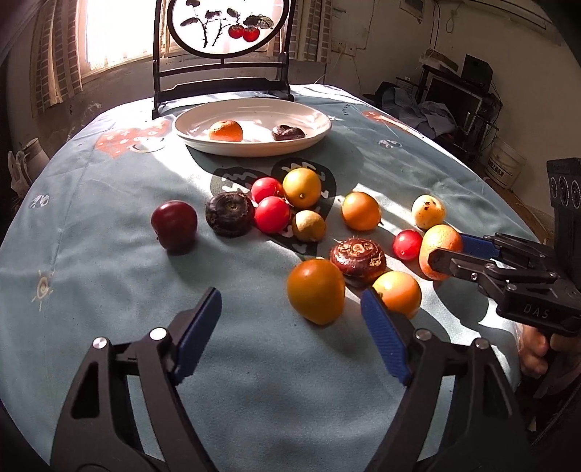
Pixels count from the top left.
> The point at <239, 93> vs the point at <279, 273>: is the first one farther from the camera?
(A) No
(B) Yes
(B) Yes
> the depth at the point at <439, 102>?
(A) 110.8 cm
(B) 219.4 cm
(A) 110.8 cm
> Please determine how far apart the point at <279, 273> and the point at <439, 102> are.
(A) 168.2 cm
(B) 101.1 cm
(A) 168.2 cm
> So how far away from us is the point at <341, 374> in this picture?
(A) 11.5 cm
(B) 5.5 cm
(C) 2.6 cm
(A) 11.5 cm
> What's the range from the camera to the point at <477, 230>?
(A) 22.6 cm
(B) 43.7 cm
(A) 22.6 cm
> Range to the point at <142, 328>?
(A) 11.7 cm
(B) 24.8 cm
(A) 11.7 cm
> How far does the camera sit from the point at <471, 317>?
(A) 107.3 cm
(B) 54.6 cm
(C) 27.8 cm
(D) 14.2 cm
(D) 14.2 cm
